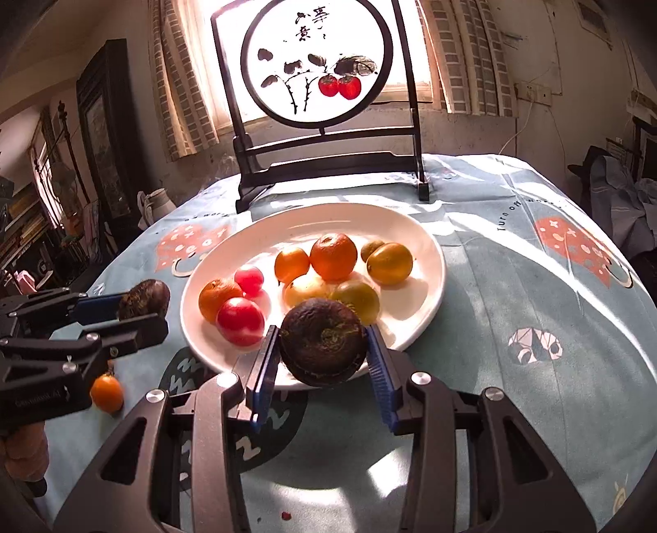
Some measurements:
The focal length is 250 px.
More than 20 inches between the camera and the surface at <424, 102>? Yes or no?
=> yes
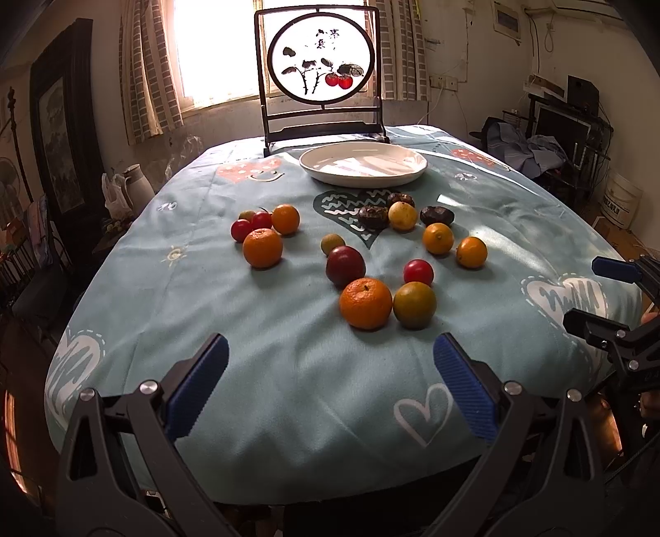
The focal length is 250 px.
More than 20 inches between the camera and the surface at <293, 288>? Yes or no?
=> no
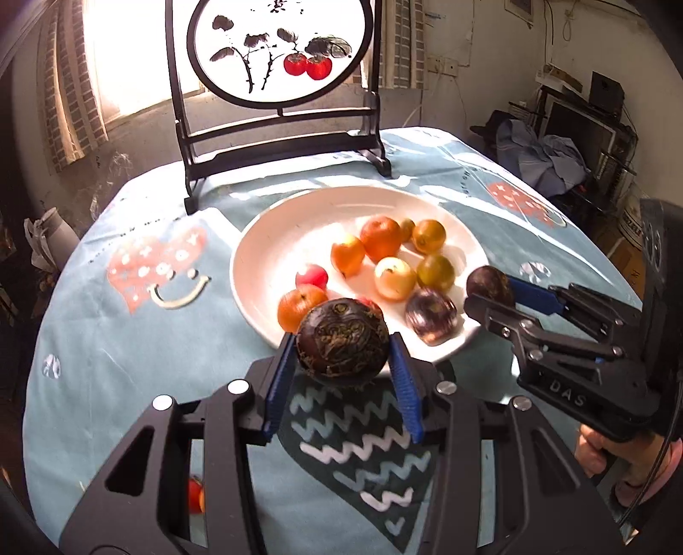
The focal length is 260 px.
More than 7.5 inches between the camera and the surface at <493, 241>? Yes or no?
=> yes
